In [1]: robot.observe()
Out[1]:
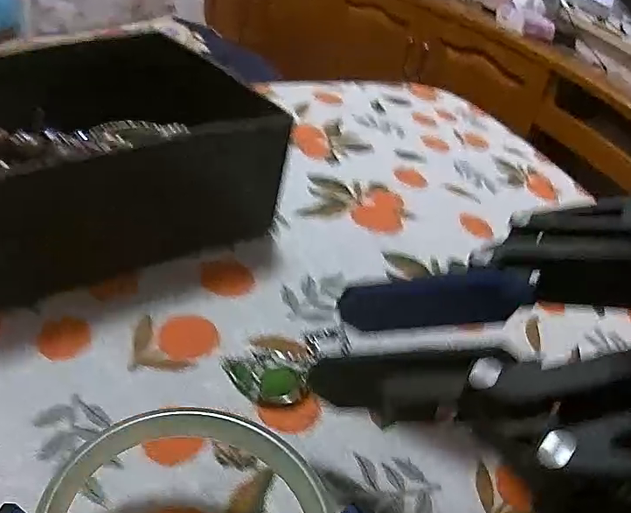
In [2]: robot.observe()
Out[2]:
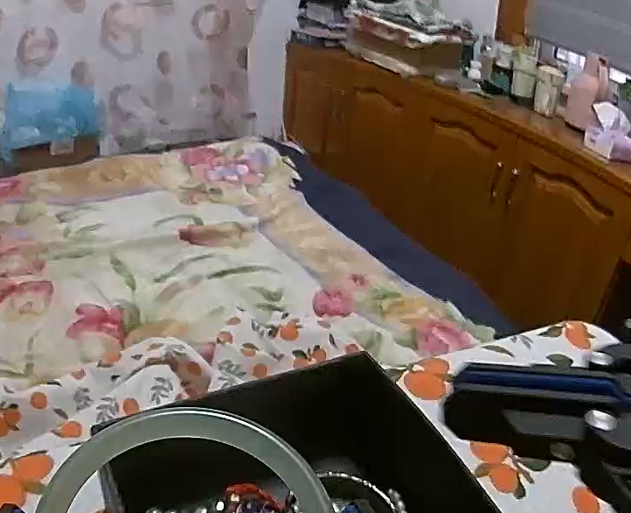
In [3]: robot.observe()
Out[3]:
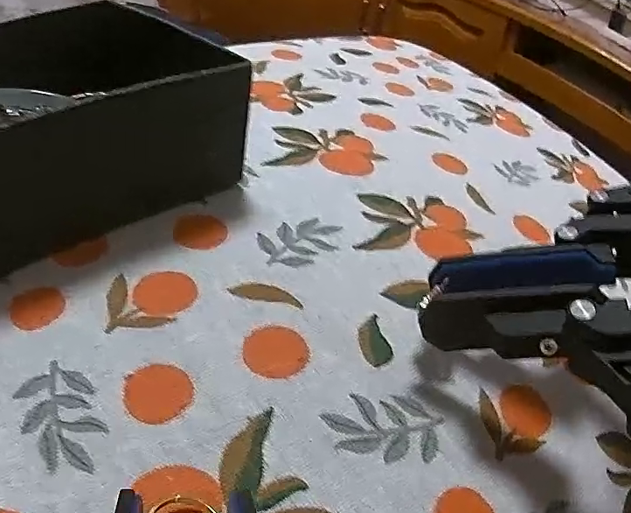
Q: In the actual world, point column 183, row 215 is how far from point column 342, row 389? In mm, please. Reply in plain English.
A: Estimated: 95 mm.
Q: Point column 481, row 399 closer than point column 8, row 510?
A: no
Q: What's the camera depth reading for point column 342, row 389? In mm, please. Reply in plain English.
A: 160 mm from the camera.
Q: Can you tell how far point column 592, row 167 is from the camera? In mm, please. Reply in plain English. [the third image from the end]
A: Roughly 1246 mm from the viewpoint.
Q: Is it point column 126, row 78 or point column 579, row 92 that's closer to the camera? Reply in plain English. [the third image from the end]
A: Point column 126, row 78 is the nearer one.
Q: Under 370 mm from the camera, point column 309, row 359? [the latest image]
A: yes
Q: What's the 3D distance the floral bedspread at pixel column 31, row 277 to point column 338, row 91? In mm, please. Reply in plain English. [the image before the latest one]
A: 1452 mm
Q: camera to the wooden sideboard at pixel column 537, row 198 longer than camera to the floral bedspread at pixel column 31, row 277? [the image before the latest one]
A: yes
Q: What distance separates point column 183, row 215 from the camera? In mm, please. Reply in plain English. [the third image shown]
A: About 208 mm.
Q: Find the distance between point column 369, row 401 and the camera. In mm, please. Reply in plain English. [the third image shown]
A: The camera is 159 mm from point column 369, row 401.
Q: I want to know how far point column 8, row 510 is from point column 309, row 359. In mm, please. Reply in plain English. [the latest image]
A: About 99 mm apart.
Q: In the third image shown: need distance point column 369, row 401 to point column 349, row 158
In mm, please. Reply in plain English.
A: That's roughly 142 mm.
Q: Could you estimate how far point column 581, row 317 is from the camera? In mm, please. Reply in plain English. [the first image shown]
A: Approximately 259 mm.
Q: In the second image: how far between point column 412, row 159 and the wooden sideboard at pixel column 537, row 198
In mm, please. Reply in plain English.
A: Best guess: 487 mm.
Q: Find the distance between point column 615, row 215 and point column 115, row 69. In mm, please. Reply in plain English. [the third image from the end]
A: About 243 mm apart.
